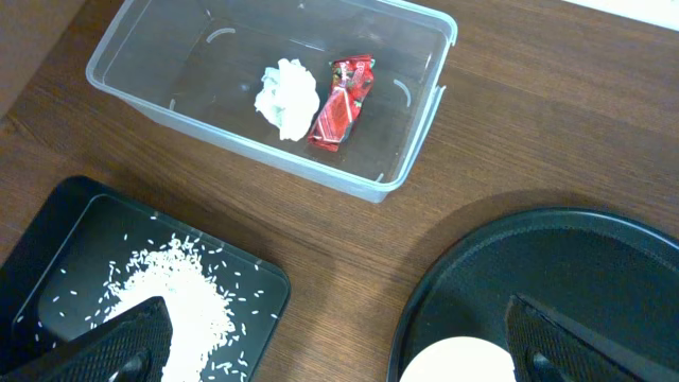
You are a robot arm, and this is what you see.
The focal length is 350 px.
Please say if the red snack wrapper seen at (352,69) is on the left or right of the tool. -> right
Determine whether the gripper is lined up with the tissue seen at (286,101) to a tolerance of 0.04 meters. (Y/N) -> N
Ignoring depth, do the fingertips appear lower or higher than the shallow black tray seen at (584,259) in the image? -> lower
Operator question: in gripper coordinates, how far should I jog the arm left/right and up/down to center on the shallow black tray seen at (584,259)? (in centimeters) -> right 25.2 centimeters; down 14.5 centimeters
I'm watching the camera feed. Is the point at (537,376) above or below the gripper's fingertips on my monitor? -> below
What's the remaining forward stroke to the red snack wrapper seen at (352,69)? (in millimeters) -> 345 millimeters
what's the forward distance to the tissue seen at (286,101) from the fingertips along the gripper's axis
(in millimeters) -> 307 millimeters
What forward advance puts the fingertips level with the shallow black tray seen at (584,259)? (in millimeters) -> 215 millimeters
